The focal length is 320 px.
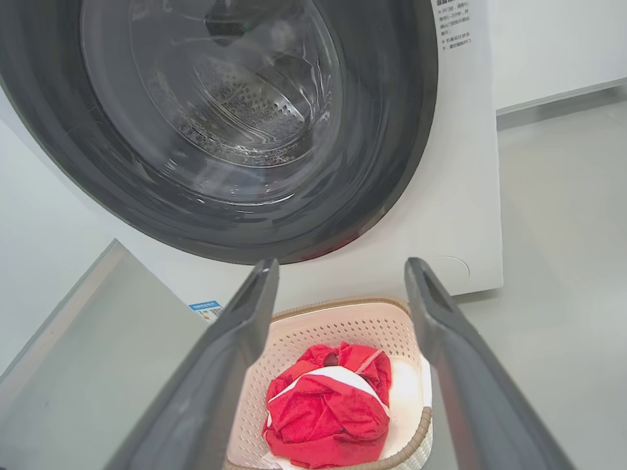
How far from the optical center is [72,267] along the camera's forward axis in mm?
1173

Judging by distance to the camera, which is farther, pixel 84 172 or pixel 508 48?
pixel 508 48

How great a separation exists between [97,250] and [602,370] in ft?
4.973

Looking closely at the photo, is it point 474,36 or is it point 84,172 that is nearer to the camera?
point 474,36

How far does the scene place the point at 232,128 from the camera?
476 millimetres

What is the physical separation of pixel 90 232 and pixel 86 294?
22.8cm

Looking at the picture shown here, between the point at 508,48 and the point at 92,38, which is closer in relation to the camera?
the point at 92,38

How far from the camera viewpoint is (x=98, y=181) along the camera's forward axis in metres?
0.498

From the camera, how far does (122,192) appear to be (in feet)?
1.671

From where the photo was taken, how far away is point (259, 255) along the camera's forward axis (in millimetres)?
497

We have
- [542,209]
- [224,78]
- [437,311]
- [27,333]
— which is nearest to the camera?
[437,311]

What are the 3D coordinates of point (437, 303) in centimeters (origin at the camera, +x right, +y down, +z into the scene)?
(3.6, 2.0, 8.9)

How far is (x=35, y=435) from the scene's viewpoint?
80.5 cm

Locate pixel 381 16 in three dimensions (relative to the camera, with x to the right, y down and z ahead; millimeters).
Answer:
(64, -207, 314)

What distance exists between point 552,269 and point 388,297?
0.363 meters

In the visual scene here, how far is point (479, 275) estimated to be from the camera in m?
0.523

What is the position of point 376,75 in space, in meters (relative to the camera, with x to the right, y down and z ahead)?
(0.067, -0.169, 0.349)

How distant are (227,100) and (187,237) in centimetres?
21.1

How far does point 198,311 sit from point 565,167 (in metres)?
0.943

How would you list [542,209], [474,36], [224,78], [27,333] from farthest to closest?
1. [27,333]
2. [542,209]
3. [224,78]
4. [474,36]

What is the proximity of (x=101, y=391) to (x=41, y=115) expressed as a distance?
0.696 metres

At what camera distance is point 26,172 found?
1109 mm

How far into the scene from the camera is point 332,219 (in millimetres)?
452
